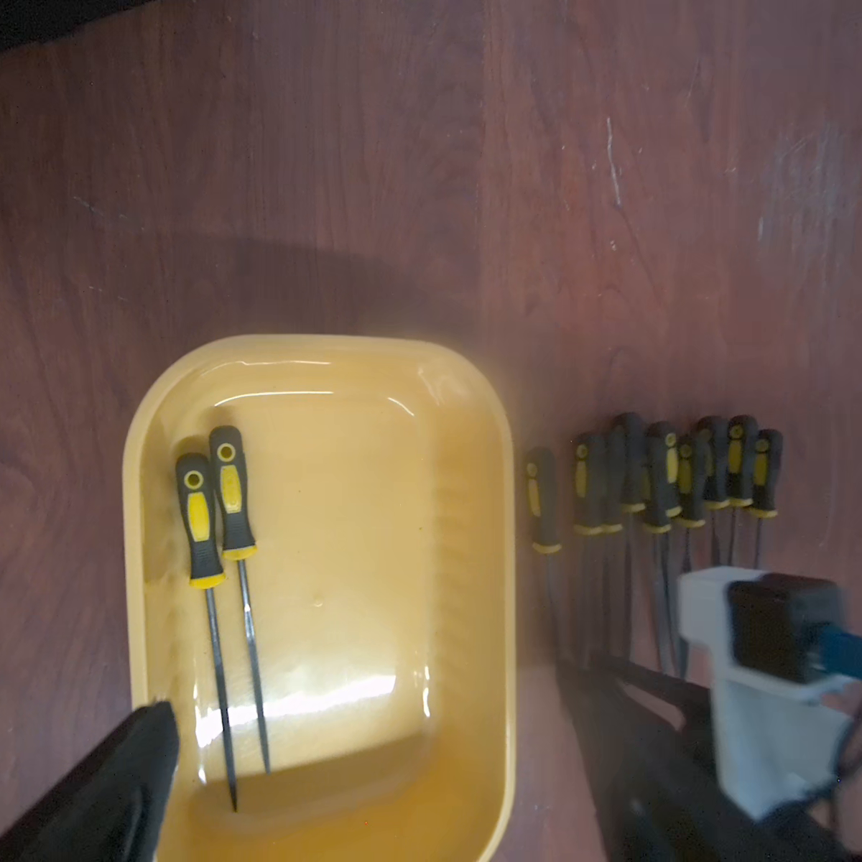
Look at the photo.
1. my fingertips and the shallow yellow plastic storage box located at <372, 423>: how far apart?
Around 0.187 m to the shallow yellow plastic storage box located at <372, 423>.
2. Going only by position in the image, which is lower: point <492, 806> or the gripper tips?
In the image, point <492, 806> appears lower than the gripper tips.
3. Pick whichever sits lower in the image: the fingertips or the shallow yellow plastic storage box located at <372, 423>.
The fingertips are lower in the image.
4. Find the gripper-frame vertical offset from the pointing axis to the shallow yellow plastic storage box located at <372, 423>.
The up/down move of the end effector in its own frame that lines it up with the shallow yellow plastic storage box located at <372, 423> is 0.027 m down.
